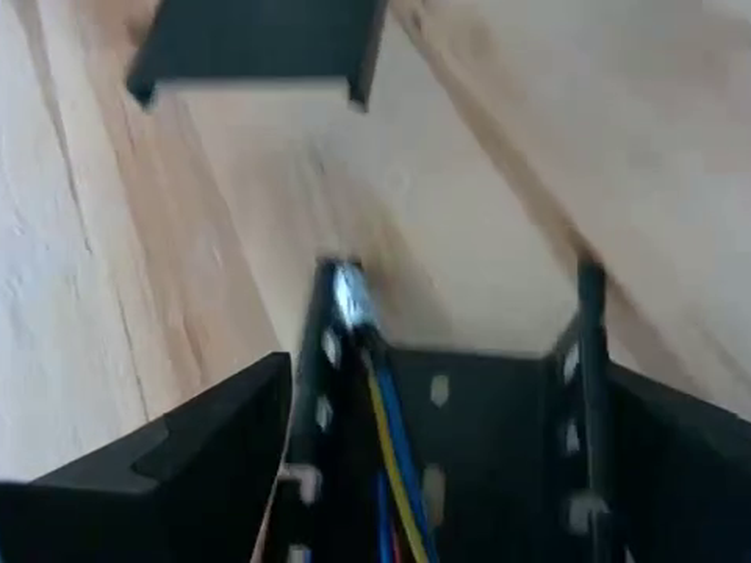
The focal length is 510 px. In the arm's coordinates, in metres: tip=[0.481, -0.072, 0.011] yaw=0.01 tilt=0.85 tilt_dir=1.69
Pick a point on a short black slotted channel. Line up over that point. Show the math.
Short black slotted channel: pixel (440, 423)
Going straight down, the gripper lands at: (430, 394)
Error right in the image ≈ 0.002 m
Error up in the image ≈ -0.007 m
Image right, in the arm's axes = (cos(yaw), sin(yaw)) = (cos(0.01), sin(0.01)) = (1.000, 0.010)
Image up, in the arm's axes = (-sin(yaw), cos(yaw)) = (-0.010, 1.000)
Move = error right · image right + error up · image up = 0.002 · (1.000, 0.010) + (-0.007) · (-0.010, 1.000) = (0.002, -0.007) m
Goal = tip + move = (0.481, -0.072) + (0.002, -0.007) = (0.483, -0.079) m
Length of the move = √(0.002² + (-0.007)²) = 0.007 m
Already lined up (within 0.02 m)? 0.007 < 0.02, so yes
